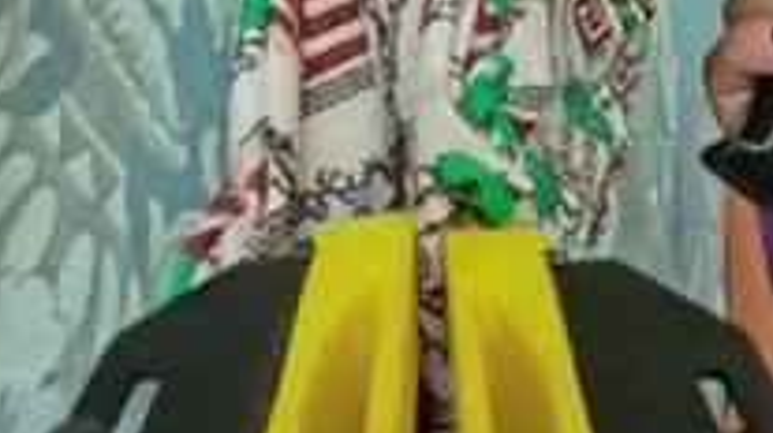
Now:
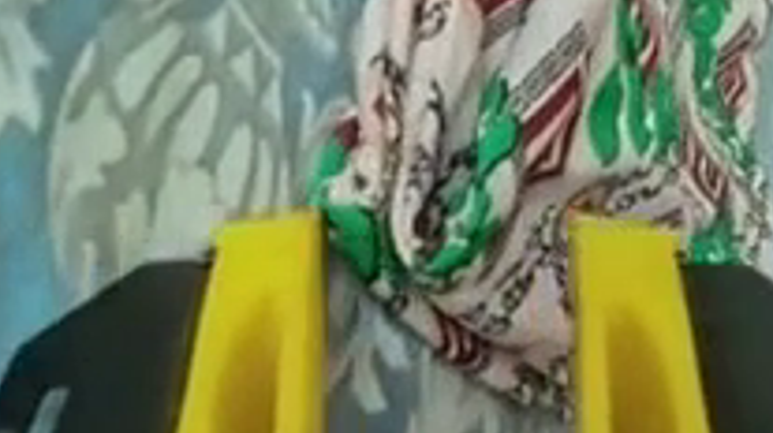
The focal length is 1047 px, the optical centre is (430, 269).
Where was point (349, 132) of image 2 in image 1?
[205, 242]
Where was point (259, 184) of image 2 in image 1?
[105, 301]
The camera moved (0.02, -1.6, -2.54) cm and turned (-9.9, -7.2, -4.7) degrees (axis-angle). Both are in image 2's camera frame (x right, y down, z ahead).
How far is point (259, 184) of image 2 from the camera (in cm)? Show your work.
Match in image 1: (105, 301)
Lens distortion: too large to triangulate
Estimated depth: about 25.3 cm
